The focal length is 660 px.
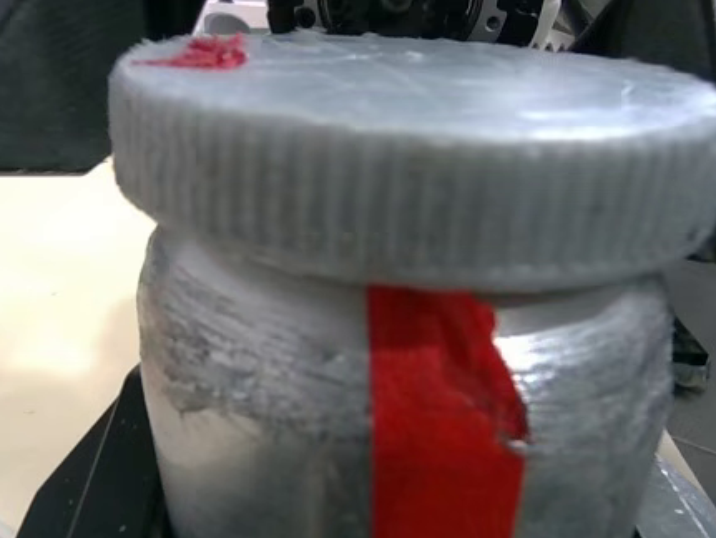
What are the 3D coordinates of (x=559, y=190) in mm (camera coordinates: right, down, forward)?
(16, -6, 53)

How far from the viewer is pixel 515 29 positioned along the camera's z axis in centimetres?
12.1

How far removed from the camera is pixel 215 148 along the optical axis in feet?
0.178

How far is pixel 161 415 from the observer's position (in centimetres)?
5.8

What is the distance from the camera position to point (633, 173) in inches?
2.12

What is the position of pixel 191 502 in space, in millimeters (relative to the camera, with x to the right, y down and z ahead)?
(-15, 21, 57)

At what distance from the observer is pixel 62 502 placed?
60 mm

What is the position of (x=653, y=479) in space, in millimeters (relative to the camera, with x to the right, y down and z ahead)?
(31, 22, 69)

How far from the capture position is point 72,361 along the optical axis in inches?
12.95

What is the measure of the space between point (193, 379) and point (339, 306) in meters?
0.014

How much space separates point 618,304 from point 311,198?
0.097 feet

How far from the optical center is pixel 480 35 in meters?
0.123

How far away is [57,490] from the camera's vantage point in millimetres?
61

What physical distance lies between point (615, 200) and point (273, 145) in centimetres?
2.8

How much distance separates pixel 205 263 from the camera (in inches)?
2.27

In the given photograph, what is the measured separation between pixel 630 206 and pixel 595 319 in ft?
0.035
